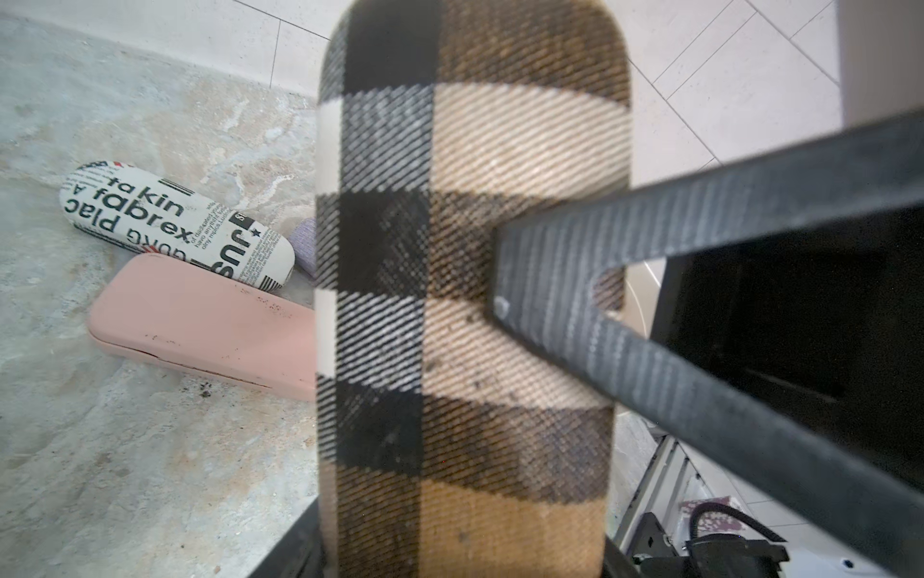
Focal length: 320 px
Q1. Which direction, right or left, would you tug the pink case located at [209, 330] to get it farther from the middle of the image?
A1. Left

Q2. Which side edge, left or right, could the pink case located at [209, 330] reach with the shorter sideways trip?
A2. Left

